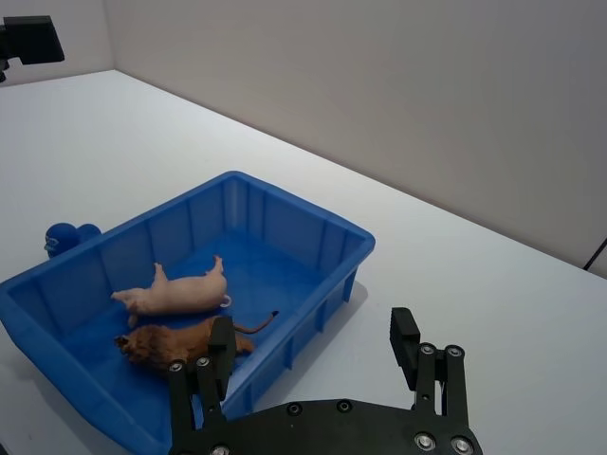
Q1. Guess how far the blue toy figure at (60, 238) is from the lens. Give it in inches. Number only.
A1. 13.4

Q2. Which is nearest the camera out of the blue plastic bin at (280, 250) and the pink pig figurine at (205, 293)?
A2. pink pig figurine

